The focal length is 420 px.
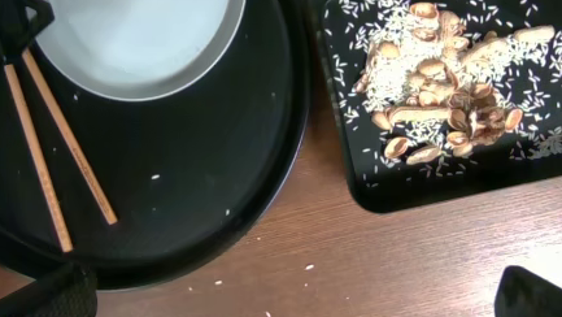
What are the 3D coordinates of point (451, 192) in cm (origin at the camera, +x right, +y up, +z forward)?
(13.9, -2.8, 34.3)

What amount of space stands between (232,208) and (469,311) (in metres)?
0.220

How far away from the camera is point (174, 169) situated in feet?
1.204

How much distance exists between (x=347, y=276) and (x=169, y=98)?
0.216 m

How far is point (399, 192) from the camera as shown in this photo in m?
0.353

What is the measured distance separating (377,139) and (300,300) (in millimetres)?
154

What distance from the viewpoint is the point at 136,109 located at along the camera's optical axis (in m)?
0.365

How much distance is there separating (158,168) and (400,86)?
21.6 centimetres

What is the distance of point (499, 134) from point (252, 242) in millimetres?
226

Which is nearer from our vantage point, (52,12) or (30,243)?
(52,12)

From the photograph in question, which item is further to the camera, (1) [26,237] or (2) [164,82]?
(1) [26,237]

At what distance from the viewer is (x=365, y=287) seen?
0.368 m

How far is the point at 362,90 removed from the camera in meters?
0.347

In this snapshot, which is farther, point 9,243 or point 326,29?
point 9,243

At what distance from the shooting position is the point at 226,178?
0.364 meters

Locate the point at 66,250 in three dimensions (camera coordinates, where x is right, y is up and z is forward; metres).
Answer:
(-0.187, -0.080, 0.379)

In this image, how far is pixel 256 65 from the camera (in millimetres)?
352

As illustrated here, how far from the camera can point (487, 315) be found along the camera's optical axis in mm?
361

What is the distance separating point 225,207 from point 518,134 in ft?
0.830

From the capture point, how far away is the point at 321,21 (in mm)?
345

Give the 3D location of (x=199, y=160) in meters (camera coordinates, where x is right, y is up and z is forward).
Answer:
(-0.070, -0.001, 0.364)
